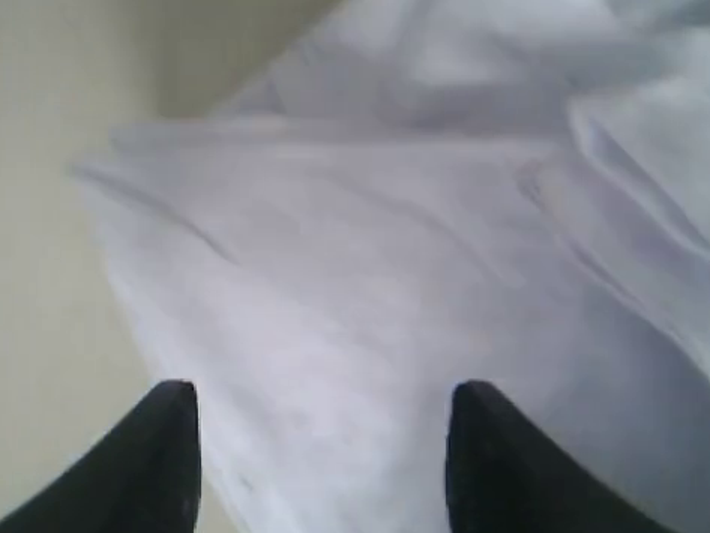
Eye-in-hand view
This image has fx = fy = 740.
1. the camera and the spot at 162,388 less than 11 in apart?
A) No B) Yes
B
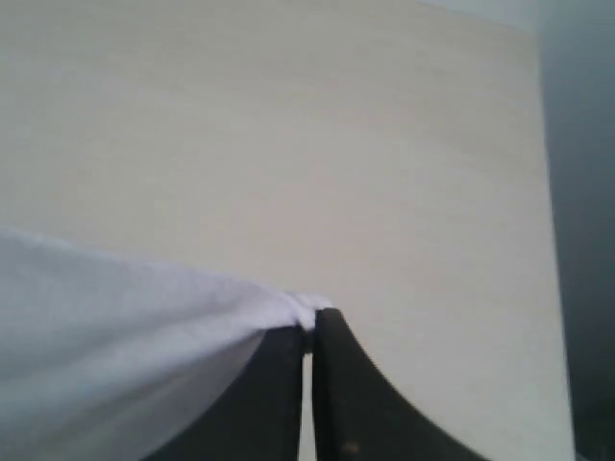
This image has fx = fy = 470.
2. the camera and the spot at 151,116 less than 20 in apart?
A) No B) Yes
B
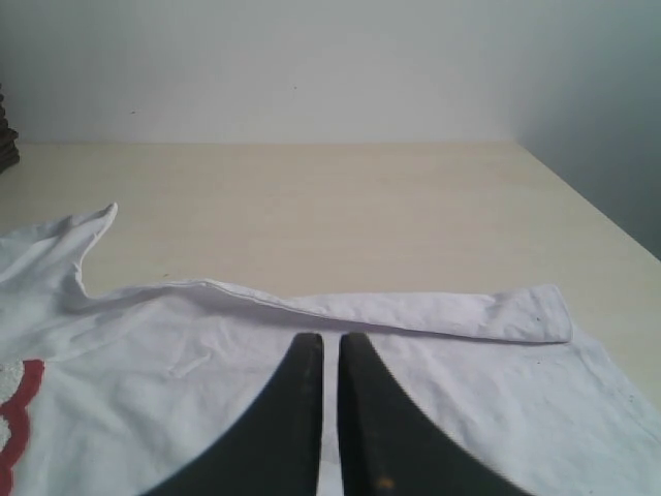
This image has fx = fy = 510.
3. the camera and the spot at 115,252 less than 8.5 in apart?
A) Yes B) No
B
